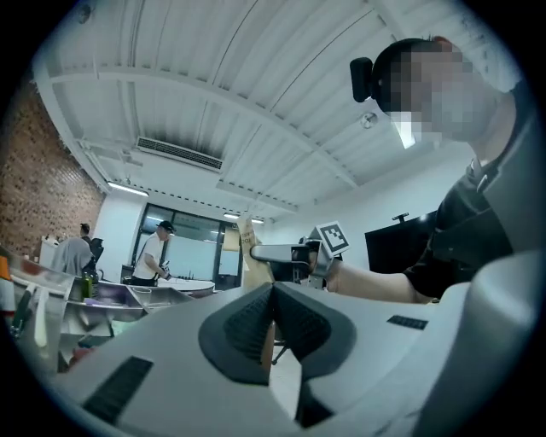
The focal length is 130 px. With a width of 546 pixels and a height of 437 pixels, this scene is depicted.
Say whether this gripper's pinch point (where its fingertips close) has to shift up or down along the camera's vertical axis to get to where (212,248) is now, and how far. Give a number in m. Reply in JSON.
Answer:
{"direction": "down", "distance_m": 1.268}

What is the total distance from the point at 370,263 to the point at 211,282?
432.5 centimetres

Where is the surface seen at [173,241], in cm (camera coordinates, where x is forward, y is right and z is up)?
(402.9, -375.8, -95.8)

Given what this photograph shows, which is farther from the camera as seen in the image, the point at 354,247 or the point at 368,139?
the point at 354,247

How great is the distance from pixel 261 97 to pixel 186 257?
5.302 metres

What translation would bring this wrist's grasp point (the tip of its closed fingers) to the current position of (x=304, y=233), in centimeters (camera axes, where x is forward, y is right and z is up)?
(419.7, 101.8, -53.3)

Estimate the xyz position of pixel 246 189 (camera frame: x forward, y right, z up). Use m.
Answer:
(3.859, -0.881, 0.810)

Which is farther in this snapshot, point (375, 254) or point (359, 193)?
point (359, 193)

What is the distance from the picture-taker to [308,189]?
3.798 metres

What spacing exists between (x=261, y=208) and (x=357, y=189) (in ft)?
11.265

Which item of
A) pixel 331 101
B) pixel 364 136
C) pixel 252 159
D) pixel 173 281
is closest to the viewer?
pixel 331 101

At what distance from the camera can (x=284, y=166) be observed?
2897mm

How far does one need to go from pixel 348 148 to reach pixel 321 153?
24.97 inches

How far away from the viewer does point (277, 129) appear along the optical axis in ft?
5.747

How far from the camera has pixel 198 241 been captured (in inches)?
181.66

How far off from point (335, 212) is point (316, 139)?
2.098 meters

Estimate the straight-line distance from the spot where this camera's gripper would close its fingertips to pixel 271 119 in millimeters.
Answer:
2138

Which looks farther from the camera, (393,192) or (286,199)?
(286,199)

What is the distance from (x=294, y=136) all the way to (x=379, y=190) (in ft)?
7.572

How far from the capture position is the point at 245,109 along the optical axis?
1445 millimetres

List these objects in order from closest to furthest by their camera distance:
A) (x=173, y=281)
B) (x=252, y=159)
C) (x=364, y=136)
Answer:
(x=364, y=136), (x=252, y=159), (x=173, y=281)

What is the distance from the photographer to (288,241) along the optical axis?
4907mm

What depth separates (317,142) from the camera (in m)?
2.208

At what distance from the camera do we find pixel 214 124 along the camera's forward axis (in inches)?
72.06

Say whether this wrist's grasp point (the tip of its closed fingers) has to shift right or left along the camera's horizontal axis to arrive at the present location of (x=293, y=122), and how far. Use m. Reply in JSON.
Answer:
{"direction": "right", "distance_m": 0.307}

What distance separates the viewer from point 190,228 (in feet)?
14.978

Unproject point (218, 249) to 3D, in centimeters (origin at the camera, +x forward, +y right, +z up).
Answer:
(498.1, -230.8, -137.9)
